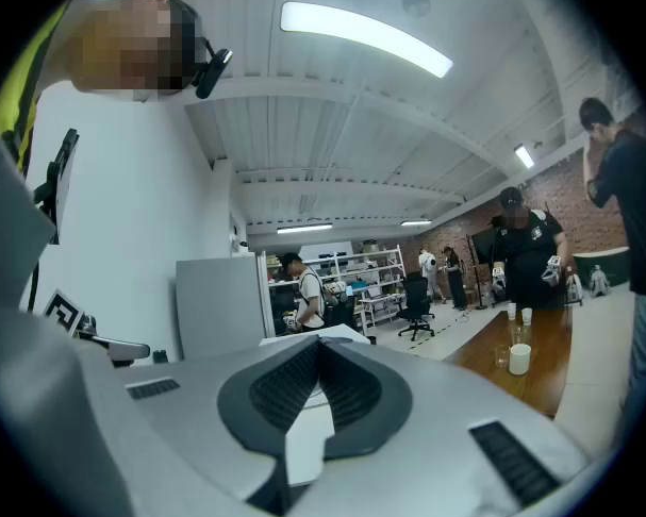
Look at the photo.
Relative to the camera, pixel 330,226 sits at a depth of 3.47 m.
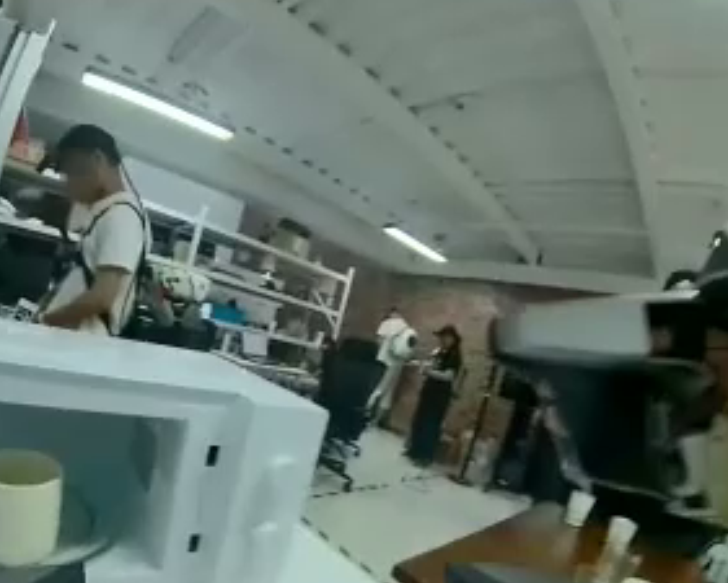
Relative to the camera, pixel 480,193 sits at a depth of 4.02 m.
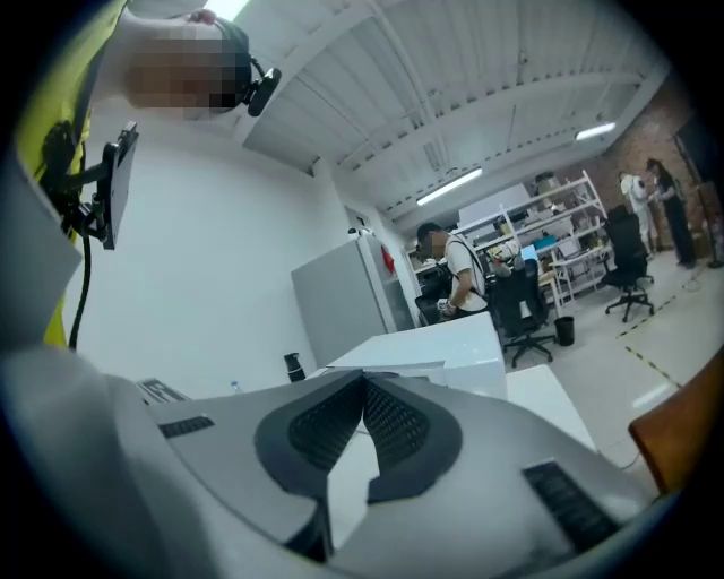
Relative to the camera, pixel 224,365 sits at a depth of 0.65 m.
